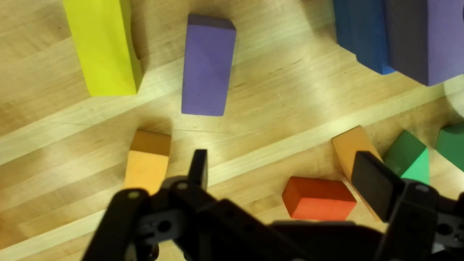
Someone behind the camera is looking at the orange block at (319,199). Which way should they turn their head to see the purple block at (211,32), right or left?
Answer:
Left.
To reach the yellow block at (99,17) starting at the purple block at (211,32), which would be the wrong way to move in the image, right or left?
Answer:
Right.
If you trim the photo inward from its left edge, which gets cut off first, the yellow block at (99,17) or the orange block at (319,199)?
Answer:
The yellow block.
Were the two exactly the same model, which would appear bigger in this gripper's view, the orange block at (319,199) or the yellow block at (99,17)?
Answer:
The yellow block.
